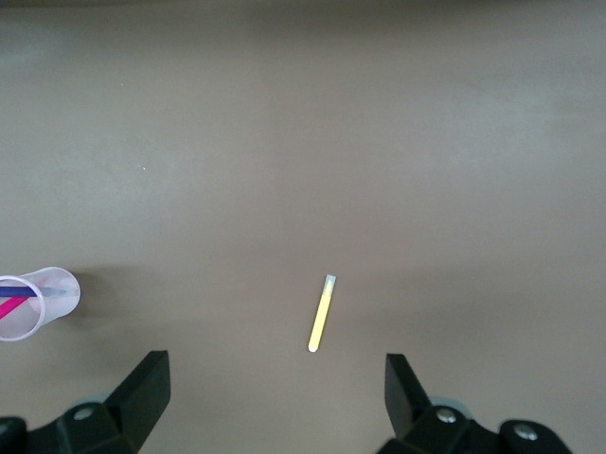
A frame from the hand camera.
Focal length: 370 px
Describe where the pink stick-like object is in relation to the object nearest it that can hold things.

The pink stick-like object is partly inside the translucent cup.

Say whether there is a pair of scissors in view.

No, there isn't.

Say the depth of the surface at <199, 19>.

23 inches

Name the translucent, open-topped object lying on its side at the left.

A plastic cup

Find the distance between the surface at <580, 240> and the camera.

26 inches

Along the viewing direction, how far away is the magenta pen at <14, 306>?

20 inches

